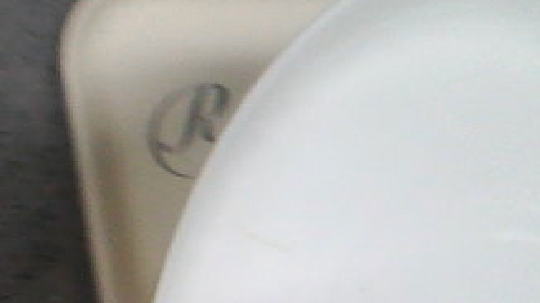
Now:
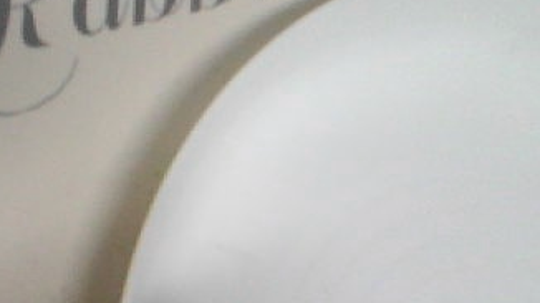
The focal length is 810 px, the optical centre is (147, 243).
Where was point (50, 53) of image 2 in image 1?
[217, 146]
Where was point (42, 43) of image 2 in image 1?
[213, 140]
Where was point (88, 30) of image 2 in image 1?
hidden
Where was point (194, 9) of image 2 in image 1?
hidden
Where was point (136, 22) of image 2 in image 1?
hidden
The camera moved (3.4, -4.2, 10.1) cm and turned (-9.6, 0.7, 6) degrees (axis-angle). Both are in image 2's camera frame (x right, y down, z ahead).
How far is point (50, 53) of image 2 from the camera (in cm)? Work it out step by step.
Same point in image 1: (217, 146)
Lens distortion: small
Without the rotation = (217, 146) rotated by (9.6, -0.7, -6) degrees = (191, -2)
Parallax in x = 191 - 50 = 141 px
Pixels from centre = 191 - 147 = 44 px
Depth = (focal length * move right - pixels from centre * move ahead) / parallax = (810 * 3.4 - 44 * 10.1) / 141 = (2754 - 444.4) / 141 = 2309.6 / 141 = 16.4 cm
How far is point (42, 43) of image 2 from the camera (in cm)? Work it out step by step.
Same point in image 1: (213, 140)
Lens distortion: small
Without the rotation = (213, 140) rotated by (9.6, -0.7, -6) degrees = (186, -8)
Parallax in x = 186 - 42 = 144 px
Pixels from centre = 186 - 147 = 39 px
Depth = (focal length * move right - pixels from centre * move ahead) / parallax = (810 * 3.4 - 39 * 10.1) / 144 = (2754 - 393.9) / 144 = 2360.1 / 144 = 16.4 cm
